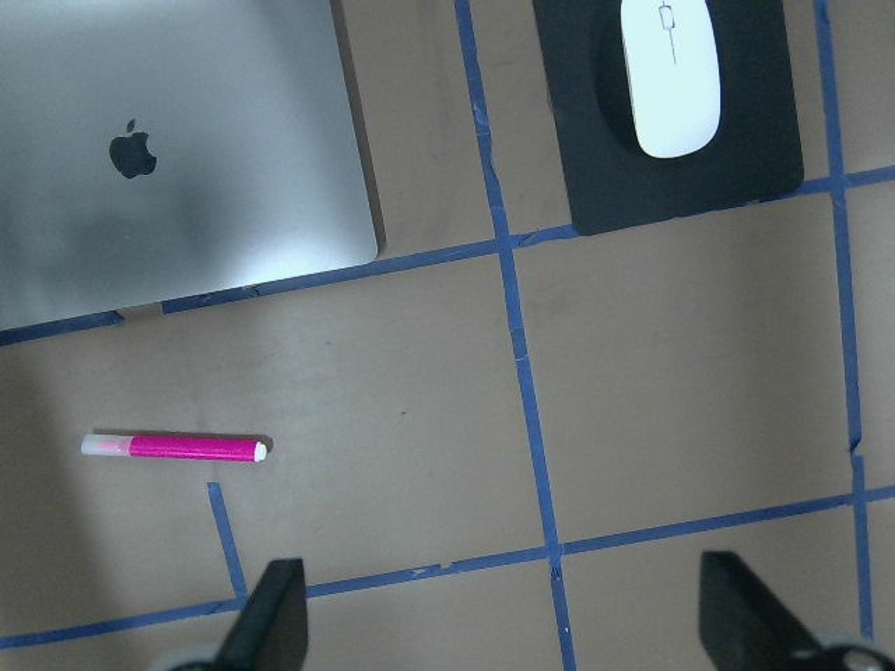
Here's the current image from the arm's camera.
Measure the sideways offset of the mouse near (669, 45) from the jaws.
0.129 m right

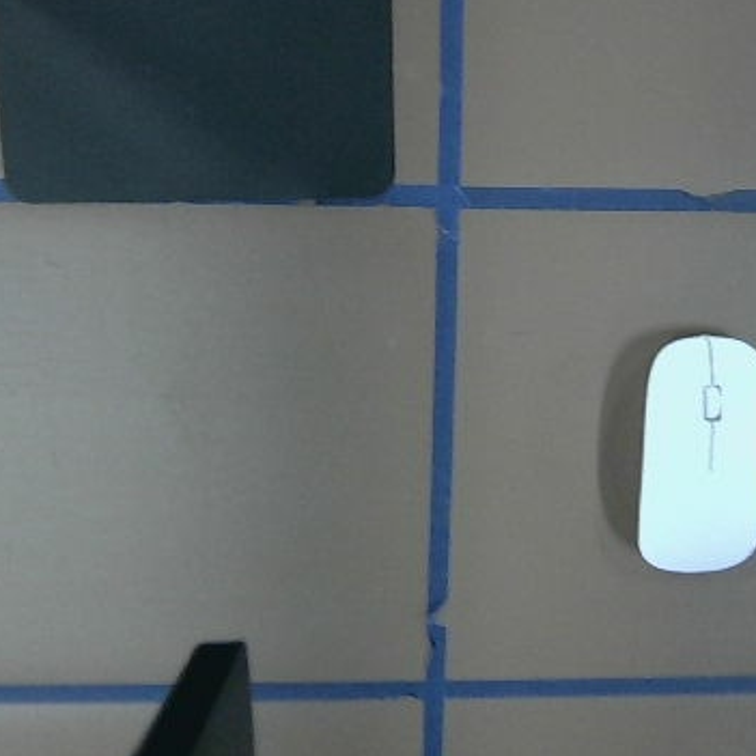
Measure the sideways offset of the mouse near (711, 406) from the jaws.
0.091 m right

